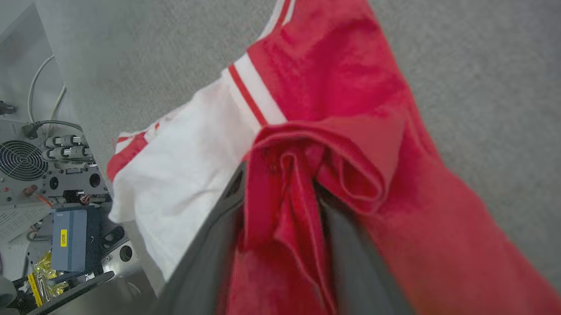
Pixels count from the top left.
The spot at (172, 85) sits 13.3 centimeters from the camera.
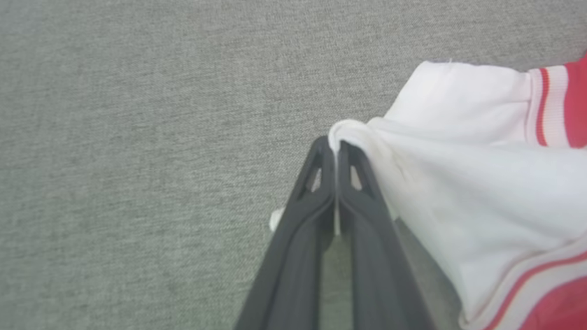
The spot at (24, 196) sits 16.2 centimeters from the camera.
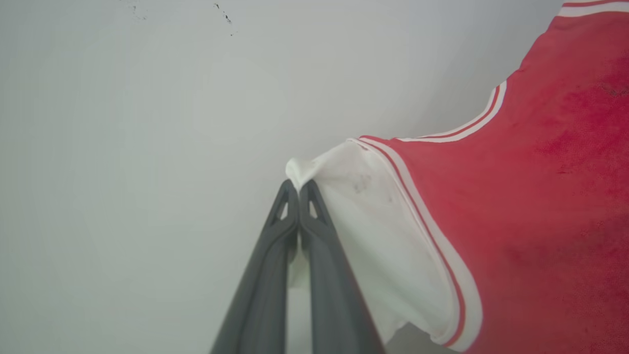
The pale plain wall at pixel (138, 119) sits 32.5 centimeters from the camera.
